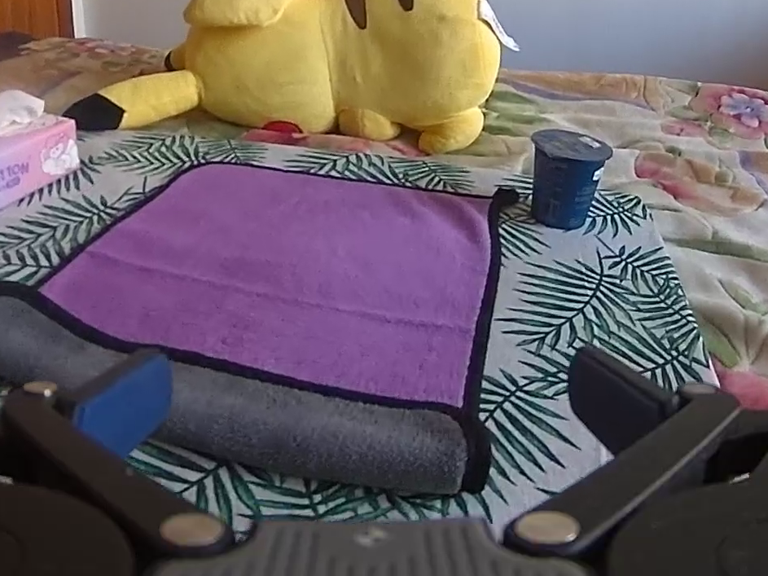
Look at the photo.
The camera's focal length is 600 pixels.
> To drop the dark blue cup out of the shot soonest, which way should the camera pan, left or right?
left
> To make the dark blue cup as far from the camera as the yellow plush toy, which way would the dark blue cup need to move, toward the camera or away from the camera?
away from the camera
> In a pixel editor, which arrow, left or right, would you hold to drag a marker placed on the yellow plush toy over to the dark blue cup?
right
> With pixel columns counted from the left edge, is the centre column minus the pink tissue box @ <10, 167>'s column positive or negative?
positive
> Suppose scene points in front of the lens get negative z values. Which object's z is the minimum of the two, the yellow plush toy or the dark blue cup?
the yellow plush toy
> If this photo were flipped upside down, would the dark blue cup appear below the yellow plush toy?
no
